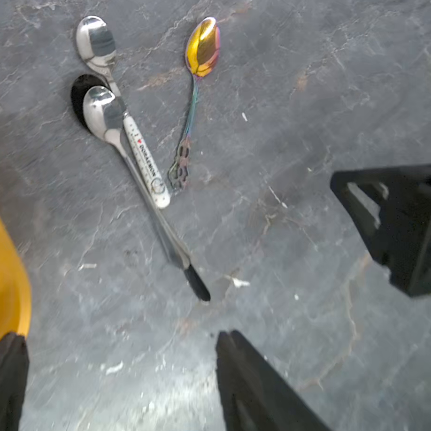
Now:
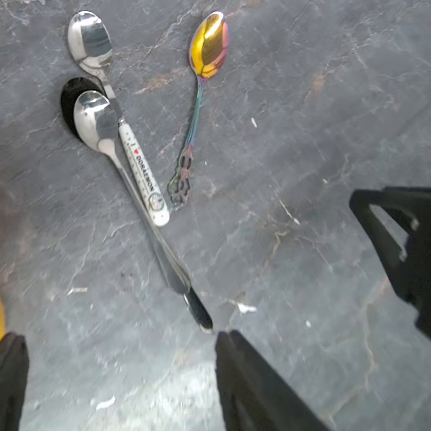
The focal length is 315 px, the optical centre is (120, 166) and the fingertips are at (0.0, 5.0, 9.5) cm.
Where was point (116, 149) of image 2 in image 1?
[121, 139]
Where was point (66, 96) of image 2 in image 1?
[76, 91]
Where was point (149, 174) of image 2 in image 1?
[151, 162]
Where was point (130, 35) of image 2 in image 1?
[132, 38]
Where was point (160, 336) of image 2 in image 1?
[163, 307]
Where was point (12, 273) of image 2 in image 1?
[28, 250]
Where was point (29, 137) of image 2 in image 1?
[42, 128]
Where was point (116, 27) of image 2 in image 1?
[119, 31]
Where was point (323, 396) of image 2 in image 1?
[311, 362]
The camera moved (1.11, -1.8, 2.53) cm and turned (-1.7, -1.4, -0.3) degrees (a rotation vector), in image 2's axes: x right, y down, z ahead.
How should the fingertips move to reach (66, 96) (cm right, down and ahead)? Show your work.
Match in image 1: (76, 91)
Lens distortion: small
With the camera's turn undone = (76, 91) rotated by (1.7, 1.4, 0.3) degrees = (84, 81)
Parallax in x = 84 - 66 = 18 px
Pixels from centre = 84 - 120 = -36 px
Depth = (focal length * move right - pixels from centre * move ahead) / parallax = (315 * 1.11 - (-36) * 2.53) / 18 = (349.65 - (-91.08)) / 18 = 440.73 / 18 = 24.5 cm
Right of the camera ~ -4.2 cm
Down from the camera ~ -5.1 cm
Offset = (right, down, depth) - fingertips = (-4.2, -5.1, 24.5) - (0.0, 5.0, 9.5) = (-4.2, -10.1, 15.0) cm
If I closed now, would that point be between the fingertips? no
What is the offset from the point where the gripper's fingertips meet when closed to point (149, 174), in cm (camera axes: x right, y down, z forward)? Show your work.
Match in image 1: (151, 162)
Lens distortion: small
With the camera's turn undone = (151, 162) rotated by (1.7, 1.4, 0.3) degrees = (159, 153)
Parallax in y = 153 - 174 = -21 px
Pixels from centre = 153 - 166 = -13 px
Depth = (focal length * move down - pixels from centre * move ahead) / parallax = (315 * (-1.8) - (-13) * 2.53) / (-21) = (-567 - (-32.89)) / (-21) = -534.11 / (-21) = 25.4 cm
Right of the camera = (x - centre x) * depth / focal length = (149 - 120) * 25.4 / 315 = 2.3 cm
Down from the camera = (y - centre y) * depth / focal length = (174 - 166) * 25.4 / 315 = 0.6 cm
Offset = (right, down, depth) - fingertips = (2.3, 0.6, 25.4) - (0.0, 5.0, 9.5) = (2.3, -4.4, 15.9) cm
If I closed now, would that point be between the fingertips? no
